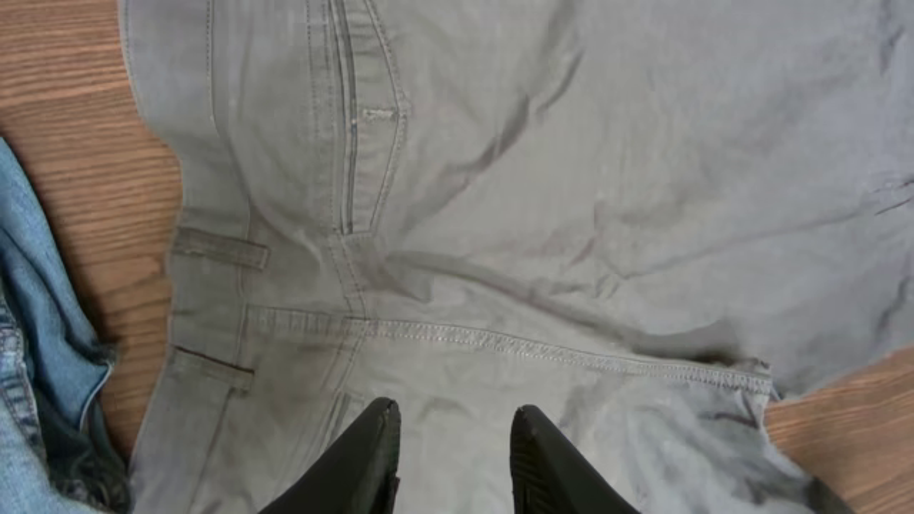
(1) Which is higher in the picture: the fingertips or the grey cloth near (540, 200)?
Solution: the grey cloth near (540, 200)
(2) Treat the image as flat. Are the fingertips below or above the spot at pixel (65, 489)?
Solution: above
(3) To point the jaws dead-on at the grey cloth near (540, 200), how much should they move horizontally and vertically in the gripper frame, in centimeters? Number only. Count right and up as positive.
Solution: [5.2, -2.4]
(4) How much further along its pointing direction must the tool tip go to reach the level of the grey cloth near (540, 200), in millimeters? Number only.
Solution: 208
